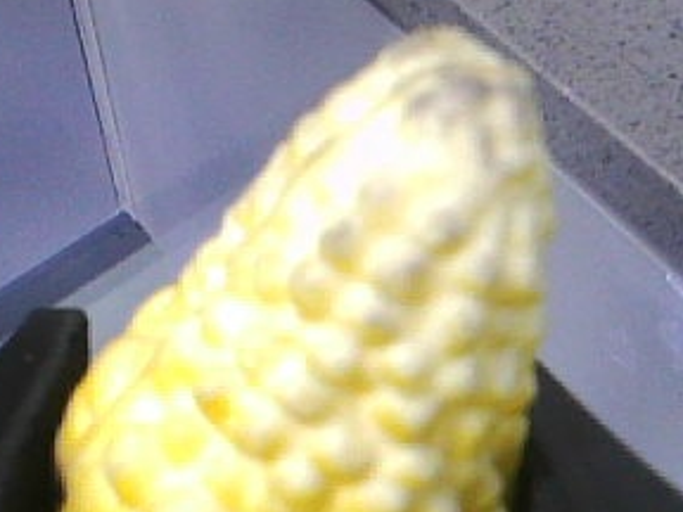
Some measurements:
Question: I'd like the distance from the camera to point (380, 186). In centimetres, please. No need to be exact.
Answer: 9

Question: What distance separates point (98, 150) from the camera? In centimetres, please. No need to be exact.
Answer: 124

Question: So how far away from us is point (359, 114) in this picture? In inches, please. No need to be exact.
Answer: 4

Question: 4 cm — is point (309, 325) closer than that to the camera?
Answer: No

